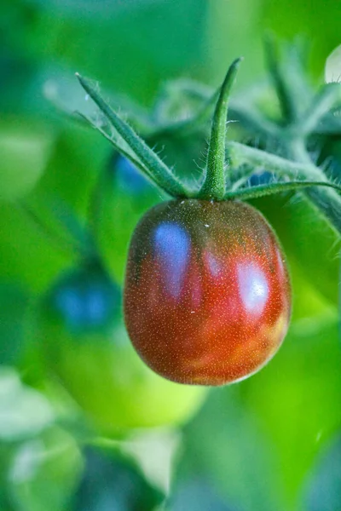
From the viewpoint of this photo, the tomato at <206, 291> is 17 cm away.
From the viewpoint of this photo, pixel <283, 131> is 21 cm away.
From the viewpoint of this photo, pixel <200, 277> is 17 cm away.
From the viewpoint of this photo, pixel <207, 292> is 17 cm away.
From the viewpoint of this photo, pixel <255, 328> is 17 cm away.
